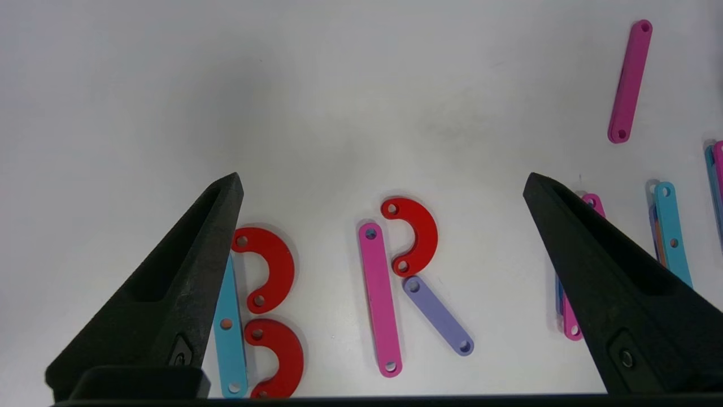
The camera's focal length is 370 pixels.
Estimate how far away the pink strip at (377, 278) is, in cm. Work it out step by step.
True span: about 13.2 cm
Edge pixels: (369, 223), (392, 376)
Apparent span = sqrt((392 - 369)^2 + (376 - 223)^2) = 155 px
Depth = focal length * true span / apparent span = 370 * 13.2 / 155 = 31.5 cm
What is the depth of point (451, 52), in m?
0.337
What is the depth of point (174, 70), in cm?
30.4
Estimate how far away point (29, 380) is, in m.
0.277
